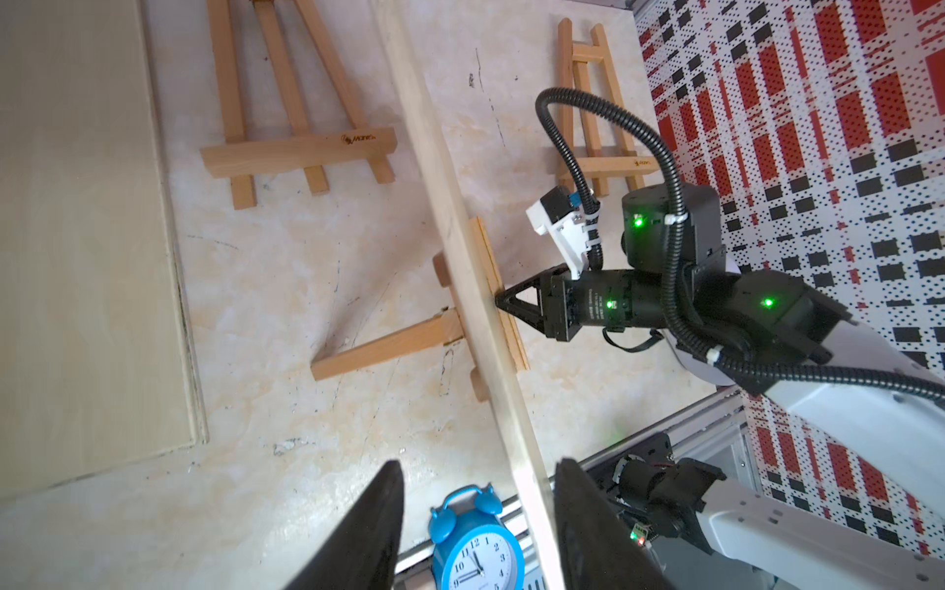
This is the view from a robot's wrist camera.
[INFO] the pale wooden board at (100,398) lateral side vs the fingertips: left
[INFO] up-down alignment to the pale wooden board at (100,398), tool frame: down 13.0 cm
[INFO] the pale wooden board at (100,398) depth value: 30.3 cm
